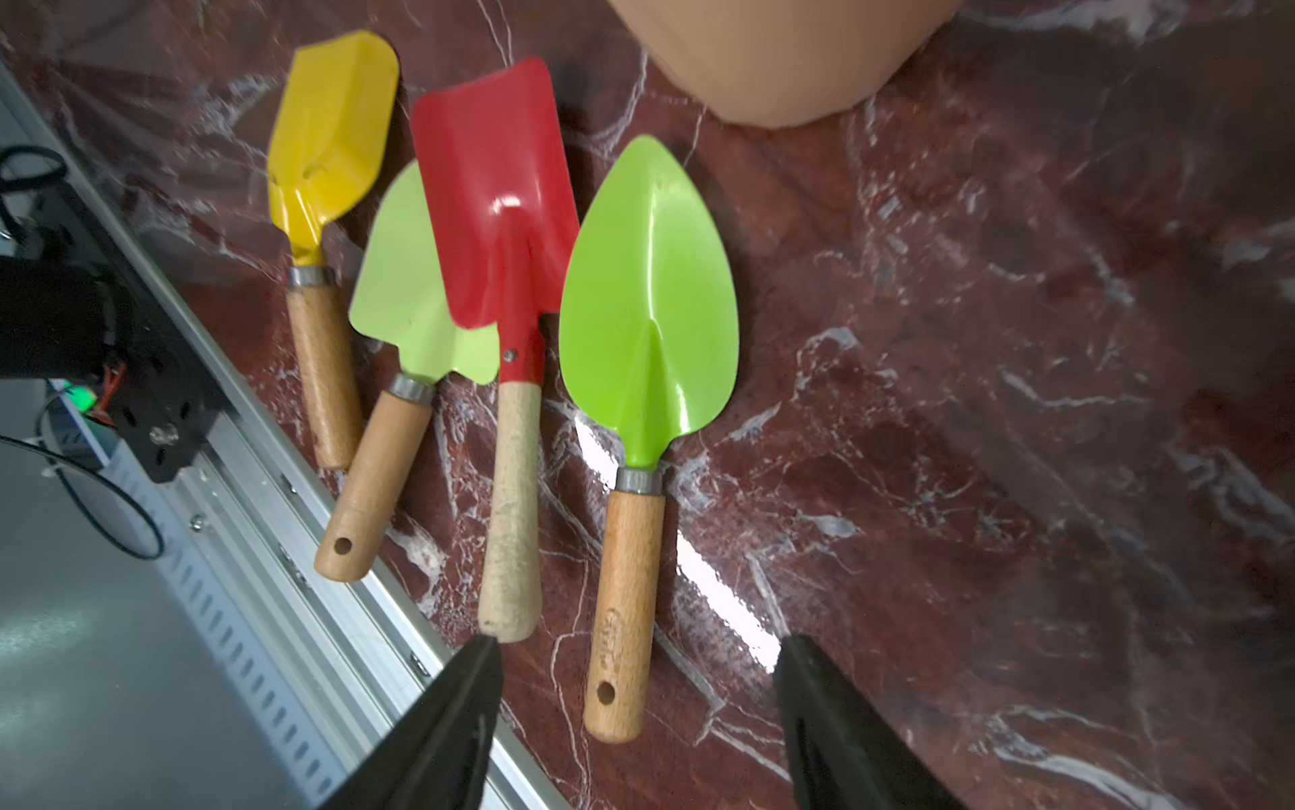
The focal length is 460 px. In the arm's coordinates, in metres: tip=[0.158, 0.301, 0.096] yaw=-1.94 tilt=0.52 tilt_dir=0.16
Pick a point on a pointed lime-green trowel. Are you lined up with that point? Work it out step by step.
Pointed lime-green trowel: pixel (649, 294)
Going straight down, the gripper lands at: (702, 530)
Error right in the picture ≈ -0.021 m
Error up in the picture ≈ 0.086 m
Picture right, in the arm's axes = (cos(yaw), sin(yaw)) = (cos(-1.94), sin(-1.94)) = (-0.361, -0.933)
Picture up, in the arm's axes = (-sin(yaw), cos(yaw)) = (0.933, -0.361)
Move = error right × picture right + error up × picture up = -0.021 × (-0.361, -0.933) + 0.086 × (0.933, -0.361) = (0.088, -0.011) m
Goal = tip + move = (0.158, 0.301) + (0.088, -0.011) = (0.246, 0.290) m
Length of the move = √(0.088² + (-0.011)²) = 0.089 m
Lined up (within 0.02 m)? 0.089 ≥ 0.02, so no
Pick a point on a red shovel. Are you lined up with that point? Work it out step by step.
Red shovel: pixel (490, 190)
Going straight down, the gripper lands at: (702, 530)
Error right in the picture ≈ -0.089 m
Error up in the picture ≈ 0.131 m
Picture right, in the arm's axes = (cos(yaw), sin(yaw)) = (cos(-1.94), sin(-1.94)) = (-0.361, -0.933)
Picture up, in the arm's axes = (-sin(yaw), cos(yaw)) = (0.933, -0.361)
Move = error right × picture right + error up × picture up = -0.089 × (-0.361, -0.933) + 0.131 × (0.933, -0.361) = (0.154, 0.036) m
Goal = tip + move = (0.158, 0.301) + (0.154, 0.036) = (0.312, 0.337) m
Length of the move = √(0.154² + 0.036²) = 0.158 m
Lined up (within 0.02 m)? 0.158 ≥ 0.02, so no
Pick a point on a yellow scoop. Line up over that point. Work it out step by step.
Yellow scoop: pixel (328, 133)
Going straight down, the gripper lands at: (702, 530)
Error right in the picture ≈ -0.162 m
Error up in the picture ≈ 0.156 m
Picture right, in the arm's axes = (cos(yaw), sin(yaw)) = (cos(-1.94), sin(-1.94)) = (-0.361, -0.933)
Picture up, in the arm's axes = (-sin(yaw), cos(yaw)) = (0.933, -0.361)
Move = error right × picture right + error up × picture up = -0.162 × (-0.361, -0.933) + 0.156 × (0.933, -0.361) = (0.204, 0.095) m
Goal = tip + move = (0.158, 0.301) + (0.204, 0.095) = (0.362, 0.396) m
Length of the move = √(0.204² + 0.095²) = 0.225 m
Lined up before moving (within 0.02 m)? 0.225 ≥ 0.02, so no
